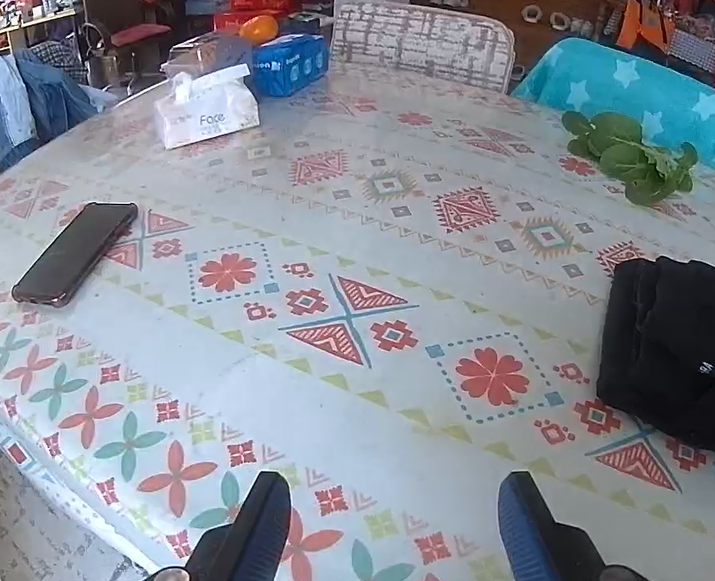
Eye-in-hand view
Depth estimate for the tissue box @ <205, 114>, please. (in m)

approx. 0.651 m

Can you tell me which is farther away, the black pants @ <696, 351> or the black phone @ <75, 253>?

the black phone

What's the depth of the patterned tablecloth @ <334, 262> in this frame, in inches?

approx. 18.1 in

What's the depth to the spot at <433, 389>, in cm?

approx. 35.2 cm

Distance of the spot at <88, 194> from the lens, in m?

approx. 0.574 m

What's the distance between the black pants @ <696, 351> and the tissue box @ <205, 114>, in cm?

approx. 64.9 cm

